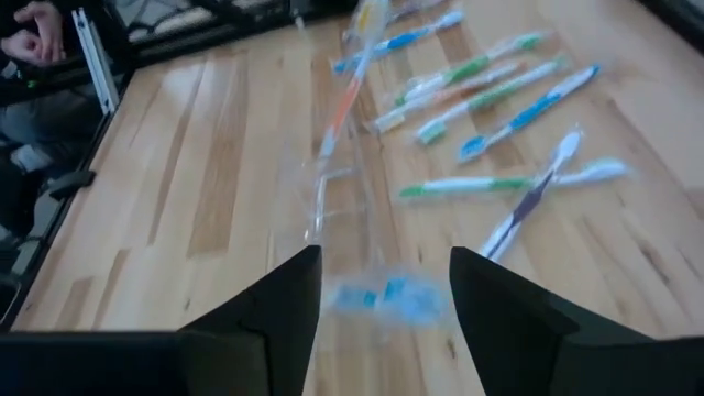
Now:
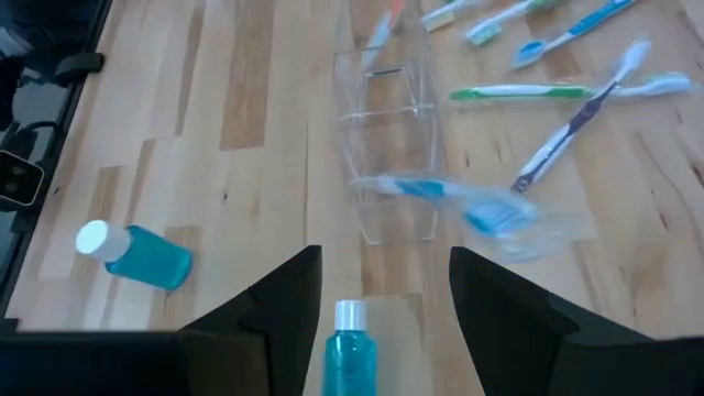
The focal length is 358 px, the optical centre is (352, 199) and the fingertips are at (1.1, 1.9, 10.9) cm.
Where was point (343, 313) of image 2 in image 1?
out of view
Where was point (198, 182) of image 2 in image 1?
[163, 290]
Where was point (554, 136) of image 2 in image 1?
[501, 227]
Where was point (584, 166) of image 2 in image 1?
[535, 254]
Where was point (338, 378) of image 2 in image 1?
out of view
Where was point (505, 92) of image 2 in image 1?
[452, 187]
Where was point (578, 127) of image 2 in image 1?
[523, 216]
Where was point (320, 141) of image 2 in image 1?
[280, 244]
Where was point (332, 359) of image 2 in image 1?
out of view
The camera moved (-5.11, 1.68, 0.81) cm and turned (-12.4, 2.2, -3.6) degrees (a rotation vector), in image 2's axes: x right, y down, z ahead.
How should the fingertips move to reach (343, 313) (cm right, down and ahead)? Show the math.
Same point in image 1: out of view, so can't triangulate
Estimated depth ≈ 24.2 cm
Right of the camera = (x − centre x) × depth ÷ focal length = (343 − 352) × 24.2 ÷ 358 = -0.6 cm
Down from the camera = (y − centre y) × depth ÷ focal length = (313 − 199) × 24.2 ÷ 358 = 7.7 cm
Offset = (right, down, depth) − fingertips = (-0.6, 7.7, 24.2) − (1.1, 1.9, 10.9) = (-1.7, 5.8, 13.3) cm
Between the fingers? no
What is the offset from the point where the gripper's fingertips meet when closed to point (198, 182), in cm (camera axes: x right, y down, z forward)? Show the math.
Same point in image 1: (163, 290)
Lens distortion: small
Without the rotation = (163, 290) rotated by (12.4, -2.2, 3.6) degrees = (148, 199)
Shift in x = 148 − 198 = -50 px
Pixels from centre = 148 − 352 = -204 px
Depth = (focal length × move right − pixels from centre × move ahead) ÷ shift = (358 × (-5.11) − (-204) × 0.81) ÷ (-50) = (-1829.38 − (-165.24)) ÷ (-50) = -1664.14 ÷ (-50) = 33.3 cm
Right of the camera = (x − centre x) × depth ÷ focal length = (198 − 352) × 33.3 ÷ 358 = -14.3 cm
Down from the camera = (y − centre y) × depth ÷ focal length = (182 − 199) × 33.3 ÷ 358 = -1.6 cm
Offset = (right, down, depth) − fingertips = (-14.3, -1.6, 33.3) − (1.1, 1.9, 10.9) = (-15.4, -3.5, 22.4) cm
Between the fingers? no
